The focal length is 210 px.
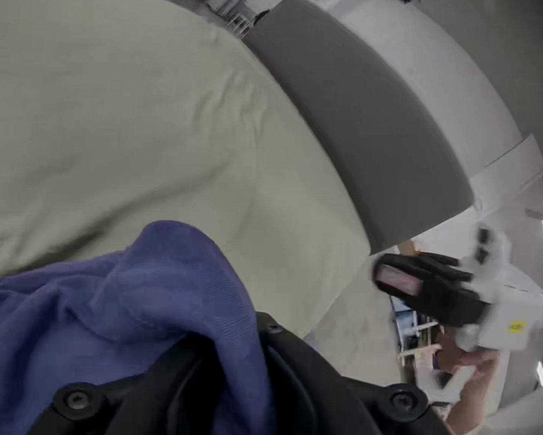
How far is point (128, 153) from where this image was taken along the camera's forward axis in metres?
0.204

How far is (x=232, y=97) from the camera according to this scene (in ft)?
1.562

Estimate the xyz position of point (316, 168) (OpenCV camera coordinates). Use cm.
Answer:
(14.8, -15.8, 67.5)

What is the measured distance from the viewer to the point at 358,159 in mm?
821

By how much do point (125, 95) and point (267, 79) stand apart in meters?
0.766

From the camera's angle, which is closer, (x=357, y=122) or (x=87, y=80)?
(x=87, y=80)

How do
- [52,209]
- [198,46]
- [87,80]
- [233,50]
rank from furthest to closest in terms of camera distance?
1. [233,50]
2. [198,46]
3. [87,80]
4. [52,209]

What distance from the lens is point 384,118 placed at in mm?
732

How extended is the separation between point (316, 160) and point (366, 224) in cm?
35.1

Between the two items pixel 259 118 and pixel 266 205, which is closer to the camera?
pixel 266 205

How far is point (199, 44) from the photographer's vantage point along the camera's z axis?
0.525 meters

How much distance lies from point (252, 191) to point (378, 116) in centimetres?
70.6

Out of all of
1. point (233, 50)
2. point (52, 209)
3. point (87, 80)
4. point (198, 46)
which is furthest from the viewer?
point (233, 50)

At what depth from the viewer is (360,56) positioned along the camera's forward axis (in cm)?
71.8

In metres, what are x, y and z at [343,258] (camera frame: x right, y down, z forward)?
(0.189, 0.105, 0.536)

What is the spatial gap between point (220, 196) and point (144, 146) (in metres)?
0.123

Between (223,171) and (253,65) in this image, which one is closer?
(223,171)

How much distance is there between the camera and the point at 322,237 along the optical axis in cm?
48.5

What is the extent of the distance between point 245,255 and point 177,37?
654 mm

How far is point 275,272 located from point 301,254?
0.092 m

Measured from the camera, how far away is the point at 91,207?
14.9 centimetres

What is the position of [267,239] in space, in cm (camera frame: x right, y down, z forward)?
(-0.6, 3.5, 33.3)

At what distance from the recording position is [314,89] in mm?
869
